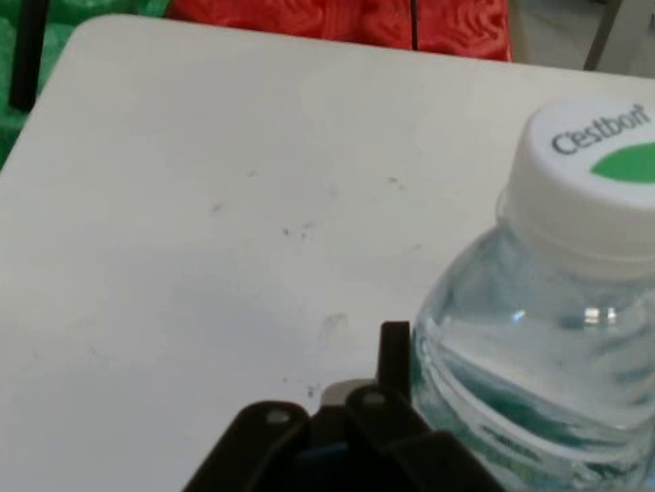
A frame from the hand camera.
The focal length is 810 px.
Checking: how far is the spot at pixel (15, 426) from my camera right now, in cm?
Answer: 31.5 cm.
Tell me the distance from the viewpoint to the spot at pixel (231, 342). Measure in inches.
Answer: 13.7 in.
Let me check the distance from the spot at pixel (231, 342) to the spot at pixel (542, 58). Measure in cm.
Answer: 131.5 cm.
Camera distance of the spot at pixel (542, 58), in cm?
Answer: 152.1 cm.
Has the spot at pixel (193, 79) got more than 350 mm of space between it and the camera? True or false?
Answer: True.
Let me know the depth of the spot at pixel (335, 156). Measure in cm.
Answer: 43.9 cm.
